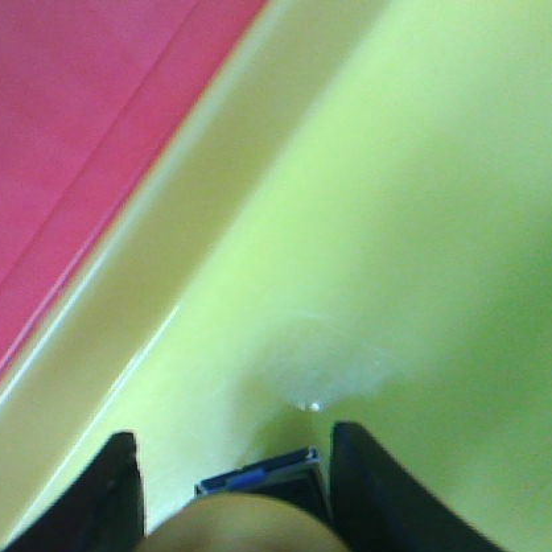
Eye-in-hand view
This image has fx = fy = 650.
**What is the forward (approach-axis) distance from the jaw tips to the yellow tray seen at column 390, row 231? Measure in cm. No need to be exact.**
7

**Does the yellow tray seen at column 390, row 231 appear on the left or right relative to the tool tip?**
right

